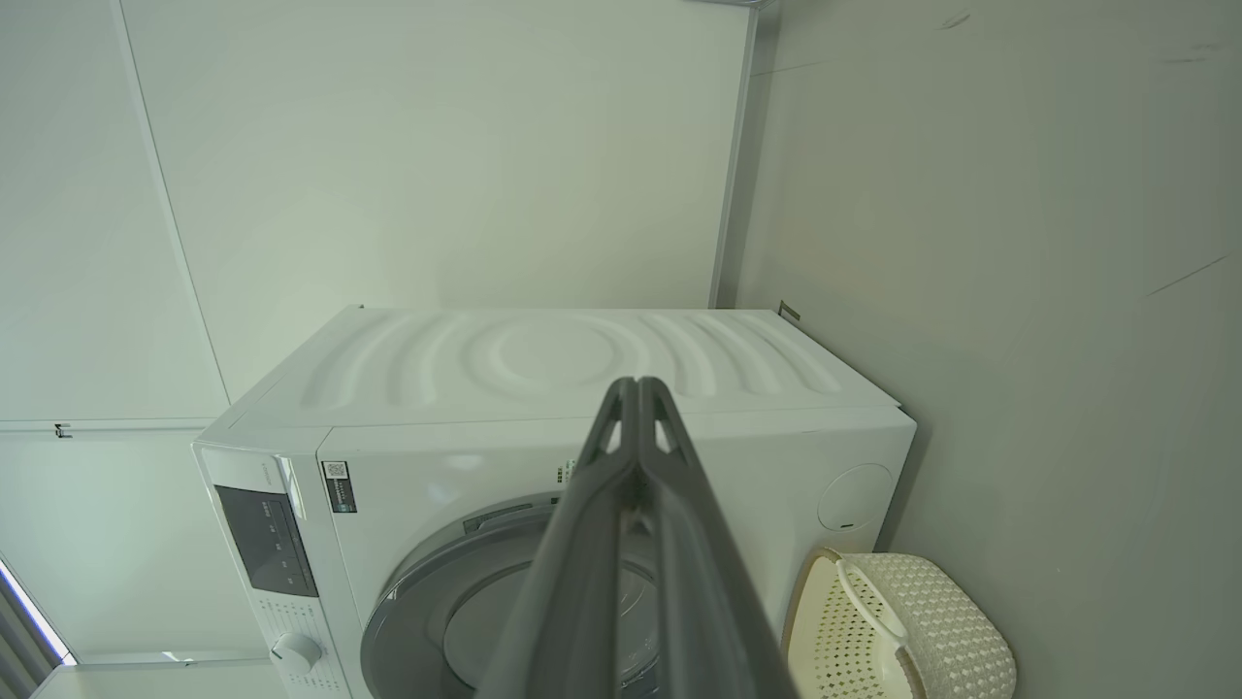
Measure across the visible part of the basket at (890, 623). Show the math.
Actual size ≈ 22.6 cm
Opposite edges: (786, 623), (991, 623)
Size in pixels = 991 - 786 = 205 px
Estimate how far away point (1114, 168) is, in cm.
38.1
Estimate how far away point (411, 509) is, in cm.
53.7
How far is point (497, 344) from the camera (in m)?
0.75
